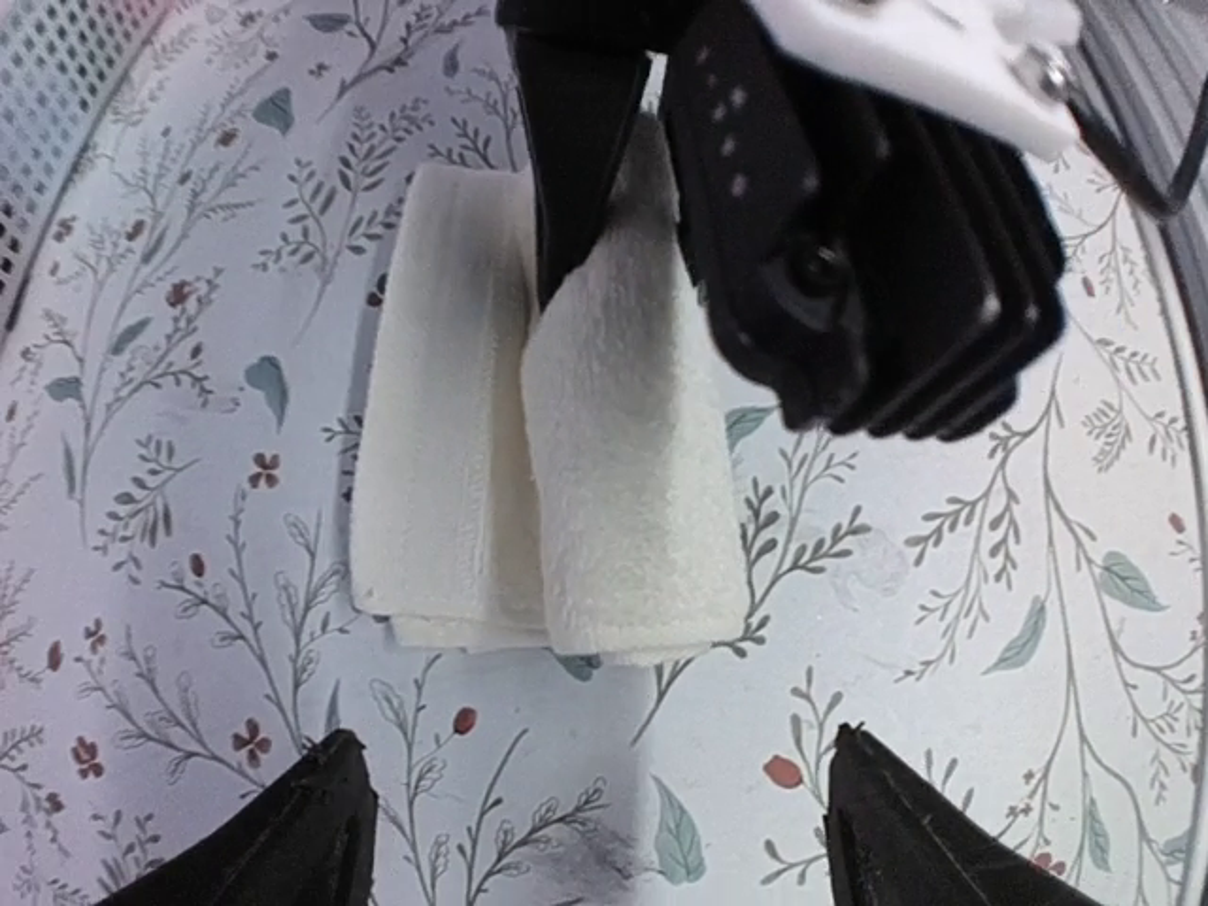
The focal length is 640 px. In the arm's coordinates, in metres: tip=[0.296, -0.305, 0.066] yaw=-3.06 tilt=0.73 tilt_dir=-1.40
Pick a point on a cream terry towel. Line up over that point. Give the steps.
Cream terry towel: pixel (504, 552)
Going straight down, the gripper lands at: (623, 716)
Error right in the image ≈ -0.029 m
Error up in the image ≈ 0.042 m
Image right, in the arm's axes = (cos(yaw), sin(yaw)) = (cos(-3.06), sin(-3.06)) = (-0.997, -0.082)
Image up, in the arm's axes = (-sin(yaw), cos(yaw)) = (0.082, -0.997)
Move = error right × image right + error up × image up = -0.029 × (-0.997, -0.082) + 0.042 × (0.082, -0.997) = (0.032, -0.039) m
New position = tip + move = (0.296, -0.305) + (0.032, -0.039) = (0.328, -0.344) m
Length of the move = √(0.032² + (-0.039)²) = 0.050 m
Lined up before the move (within 0.02 m)? 0.050 ≥ 0.02, so no
